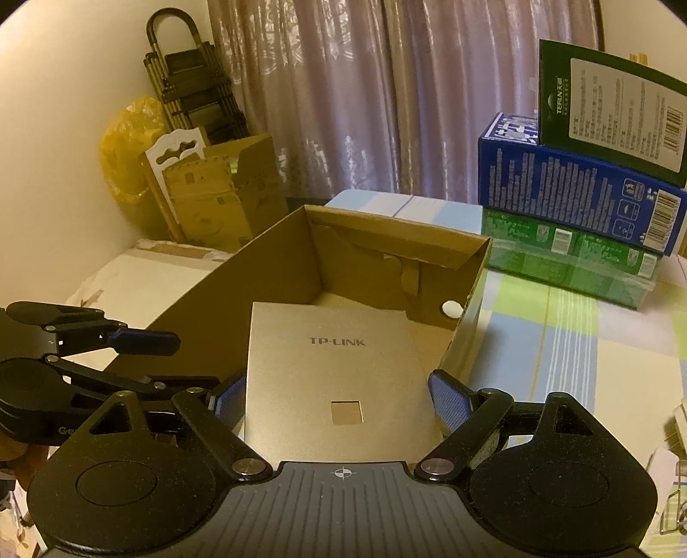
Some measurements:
What's the spatial distance between the gold TP-LINK panel at <335, 369> and the open cardboard box at <275, 257>? Report lengths in mm. Just the number.
238
Does the gap between the lens and the gold TP-LINK panel at <335, 369> exceed 170 millimetres?
no
Does the point at <132, 279> appear deeper in the image than the open cardboard box at <275, 257>?
yes
